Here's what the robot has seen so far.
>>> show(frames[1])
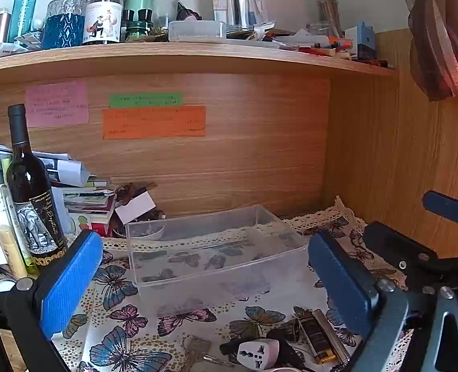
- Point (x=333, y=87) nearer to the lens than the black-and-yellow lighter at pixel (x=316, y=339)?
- No
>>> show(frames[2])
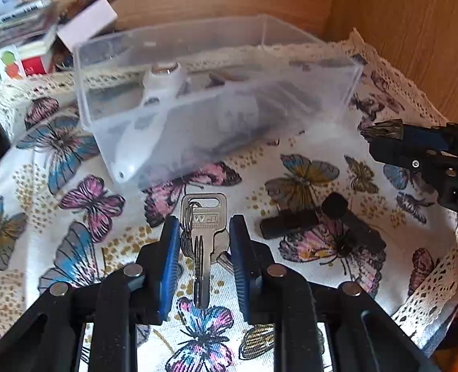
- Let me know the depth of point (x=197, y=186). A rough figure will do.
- 7 inches
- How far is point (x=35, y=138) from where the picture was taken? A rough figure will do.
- 7 inches
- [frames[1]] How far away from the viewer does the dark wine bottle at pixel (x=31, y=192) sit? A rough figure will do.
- 10 inches
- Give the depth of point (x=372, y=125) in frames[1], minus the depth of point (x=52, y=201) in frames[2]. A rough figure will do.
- 11 inches
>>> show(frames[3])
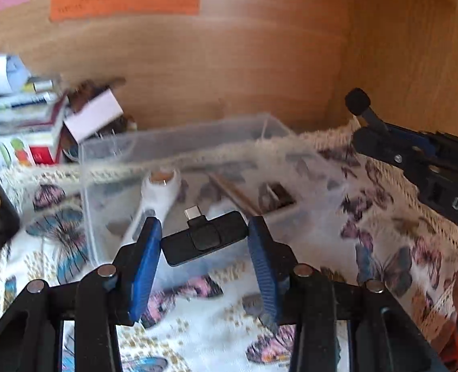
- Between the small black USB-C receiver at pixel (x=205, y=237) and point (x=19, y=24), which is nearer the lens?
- The small black USB-C receiver at pixel (x=205, y=237)
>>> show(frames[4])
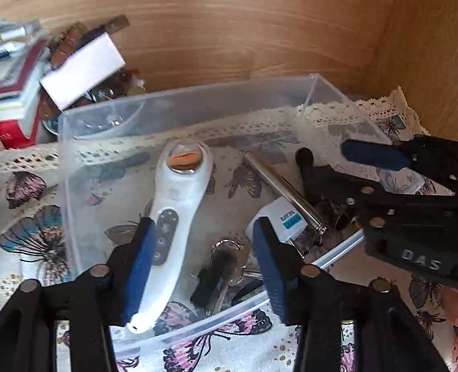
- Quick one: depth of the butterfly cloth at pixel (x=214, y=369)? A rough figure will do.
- 5 inches
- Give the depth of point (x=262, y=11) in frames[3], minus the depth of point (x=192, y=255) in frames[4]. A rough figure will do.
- 5 inches
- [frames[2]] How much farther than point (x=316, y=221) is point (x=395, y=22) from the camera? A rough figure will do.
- 4 inches
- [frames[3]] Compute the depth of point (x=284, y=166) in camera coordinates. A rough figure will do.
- 15 inches
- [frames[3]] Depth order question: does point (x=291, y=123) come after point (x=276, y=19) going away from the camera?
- Yes
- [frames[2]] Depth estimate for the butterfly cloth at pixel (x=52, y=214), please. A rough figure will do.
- 6 inches
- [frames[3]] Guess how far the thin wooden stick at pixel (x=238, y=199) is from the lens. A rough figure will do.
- 12 inches
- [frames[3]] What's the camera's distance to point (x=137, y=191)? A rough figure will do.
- 11 inches
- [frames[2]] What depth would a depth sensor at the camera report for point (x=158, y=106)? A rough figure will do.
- 5 inches
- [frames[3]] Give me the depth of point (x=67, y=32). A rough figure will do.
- 9 inches
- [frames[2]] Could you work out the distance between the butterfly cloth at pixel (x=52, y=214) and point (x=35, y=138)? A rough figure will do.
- 4 inches
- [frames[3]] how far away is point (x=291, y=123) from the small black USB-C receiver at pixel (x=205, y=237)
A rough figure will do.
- 17 inches
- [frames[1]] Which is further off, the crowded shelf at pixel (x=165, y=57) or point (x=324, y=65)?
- Point (x=324, y=65)
